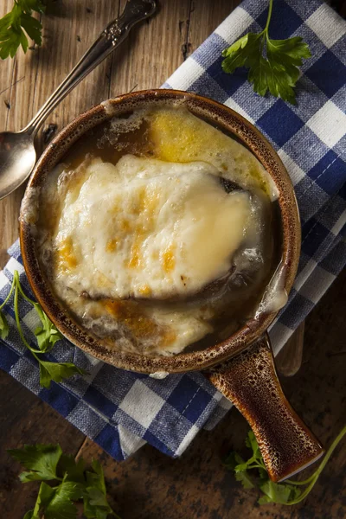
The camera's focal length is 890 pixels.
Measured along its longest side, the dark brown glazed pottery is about 187 millimeters.
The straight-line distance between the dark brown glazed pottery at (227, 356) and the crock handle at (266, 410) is 33 millimeters.
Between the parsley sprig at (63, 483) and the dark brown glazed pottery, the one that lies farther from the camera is the parsley sprig.
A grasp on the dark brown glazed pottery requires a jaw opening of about 107 millimeters.
